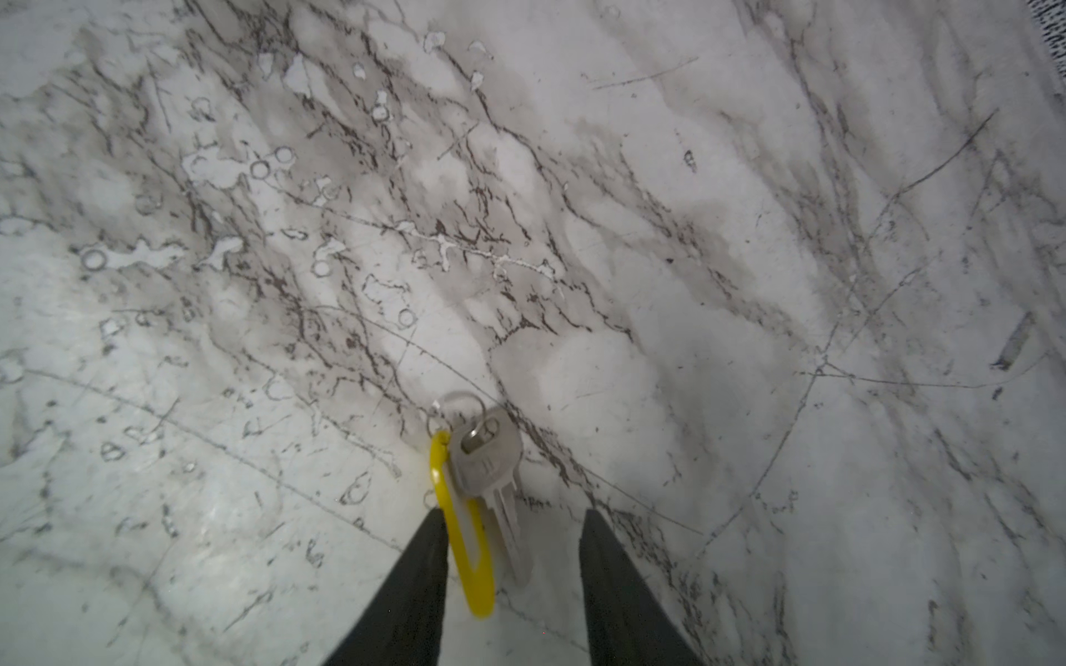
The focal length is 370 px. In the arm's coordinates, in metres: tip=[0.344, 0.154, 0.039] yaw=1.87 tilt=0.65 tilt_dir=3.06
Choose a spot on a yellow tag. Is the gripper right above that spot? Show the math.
Yellow tag: at (468, 539)
Spot straight below the gripper: (492, 500)
Gap right in the picture ≈ -0.008 m
Gap up in the picture ≈ -0.008 m
Picture right, in the arm's axes = (cos(yaw), sin(yaw)) = (cos(1.87), sin(1.87)) = (-0.295, 0.956)
Picture up, in the arm's axes = (-sin(yaw), cos(yaw)) = (-0.956, -0.295)
Move = gap right × picture right + gap up × picture up = -0.008 × (-0.295, 0.956) + (-0.008) × (-0.956, -0.295) = (0.010, -0.005) m
New position = tip + move = (0.344, 0.154) + (0.010, -0.005) = (0.354, 0.149) m
Distance to move = √(0.010² + (-0.005)²) = 0.011 m
Lined up (within 0.02 m)? 0.011 < 0.02, so yes
